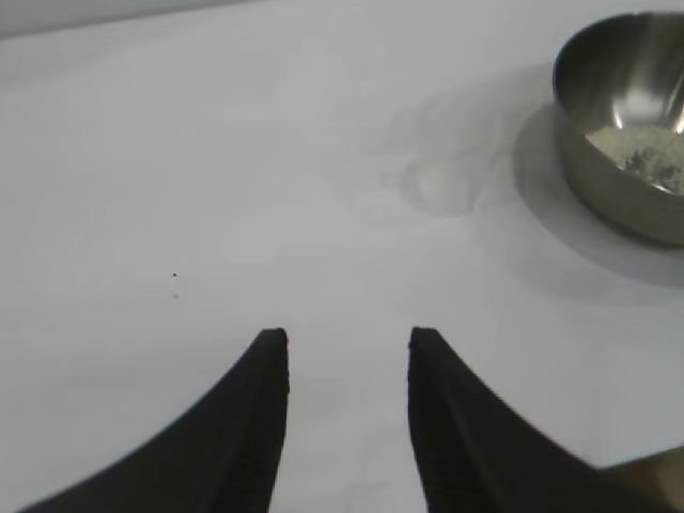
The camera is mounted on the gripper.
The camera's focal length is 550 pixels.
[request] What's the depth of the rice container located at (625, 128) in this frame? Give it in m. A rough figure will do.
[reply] Around 0.48 m.
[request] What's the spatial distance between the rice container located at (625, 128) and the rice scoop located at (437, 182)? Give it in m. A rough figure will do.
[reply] Around 0.18 m.
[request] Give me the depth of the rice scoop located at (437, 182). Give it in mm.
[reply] Around 456 mm.
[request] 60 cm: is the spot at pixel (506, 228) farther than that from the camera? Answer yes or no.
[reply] No.
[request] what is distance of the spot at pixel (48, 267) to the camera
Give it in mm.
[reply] Around 410 mm.
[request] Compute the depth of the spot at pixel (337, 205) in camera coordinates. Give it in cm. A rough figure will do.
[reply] Around 44 cm.
